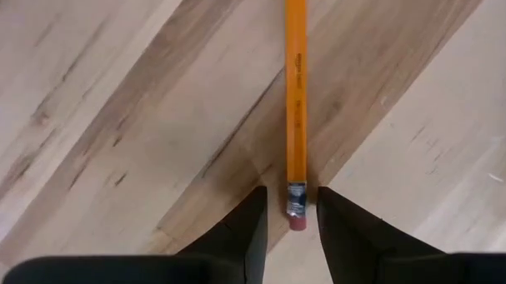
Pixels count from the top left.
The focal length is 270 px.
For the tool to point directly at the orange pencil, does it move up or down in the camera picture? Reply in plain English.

To line up on the orange pencil, the camera view shows the gripper should go up.

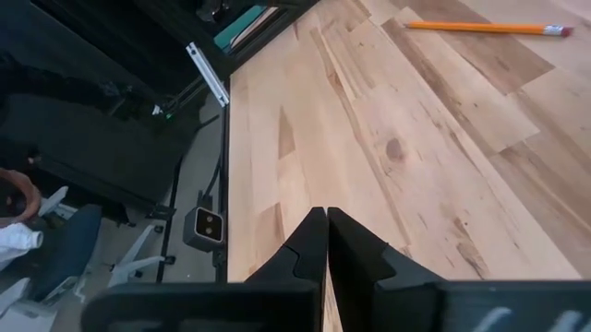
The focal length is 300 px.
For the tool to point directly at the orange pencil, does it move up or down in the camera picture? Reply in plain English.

To line up on the orange pencil, the camera view shows the gripper should go up.

